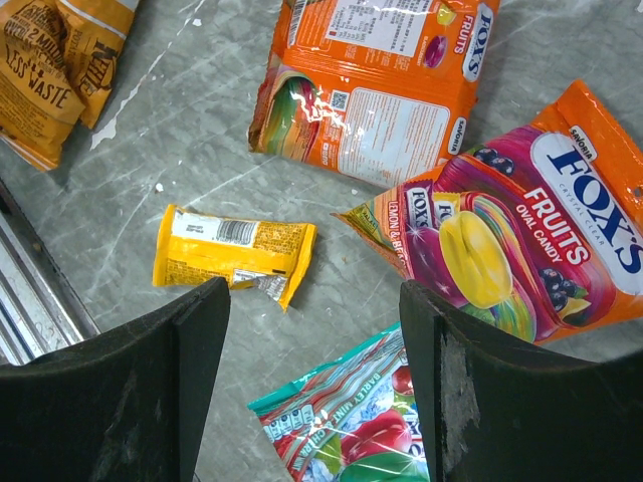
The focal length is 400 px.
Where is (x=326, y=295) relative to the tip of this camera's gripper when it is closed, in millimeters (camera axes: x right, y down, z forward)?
(1, 25, 138)

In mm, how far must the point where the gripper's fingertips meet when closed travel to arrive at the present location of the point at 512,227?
119

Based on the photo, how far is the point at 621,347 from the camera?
22.9 cm

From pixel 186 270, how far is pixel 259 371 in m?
0.095

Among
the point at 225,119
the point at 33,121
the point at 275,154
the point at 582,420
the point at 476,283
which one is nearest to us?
the point at 582,420

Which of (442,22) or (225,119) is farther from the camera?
(225,119)

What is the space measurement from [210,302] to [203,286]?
10 millimetres

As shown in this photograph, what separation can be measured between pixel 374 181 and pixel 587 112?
0.129 metres

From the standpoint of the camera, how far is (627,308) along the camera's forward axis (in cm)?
19.9

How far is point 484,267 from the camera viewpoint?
20.4cm

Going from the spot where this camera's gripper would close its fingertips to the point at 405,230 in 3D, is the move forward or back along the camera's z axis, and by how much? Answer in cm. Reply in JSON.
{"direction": "forward", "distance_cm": 6.6}

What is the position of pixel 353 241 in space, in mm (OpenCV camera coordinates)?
(17, 2, 282)

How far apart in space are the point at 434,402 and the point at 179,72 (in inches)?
13.12

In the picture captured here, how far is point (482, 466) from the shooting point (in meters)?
0.078

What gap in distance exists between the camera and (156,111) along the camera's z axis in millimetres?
341

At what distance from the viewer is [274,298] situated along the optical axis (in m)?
0.290

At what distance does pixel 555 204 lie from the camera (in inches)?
8.28

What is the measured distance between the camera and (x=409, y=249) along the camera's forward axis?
0.211 metres

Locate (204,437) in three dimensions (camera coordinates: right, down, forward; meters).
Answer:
(-0.101, 0.161, 0.316)

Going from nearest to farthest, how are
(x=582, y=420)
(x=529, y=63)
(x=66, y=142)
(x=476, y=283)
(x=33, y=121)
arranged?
(x=582, y=420), (x=476, y=283), (x=529, y=63), (x=33, y=121), (x=66, y=142)

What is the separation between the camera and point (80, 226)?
0.365 metres

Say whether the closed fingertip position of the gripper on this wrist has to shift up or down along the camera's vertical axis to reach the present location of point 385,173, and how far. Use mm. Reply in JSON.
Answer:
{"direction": "up", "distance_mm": 59}

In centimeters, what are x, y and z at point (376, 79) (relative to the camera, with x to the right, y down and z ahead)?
(2.9, -9.8, 24.4)

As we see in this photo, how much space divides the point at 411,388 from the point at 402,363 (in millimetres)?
16

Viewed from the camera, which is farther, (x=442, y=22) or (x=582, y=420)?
(x=442, y=22)

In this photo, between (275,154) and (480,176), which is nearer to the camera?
(480,176)

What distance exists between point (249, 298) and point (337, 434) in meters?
0.119
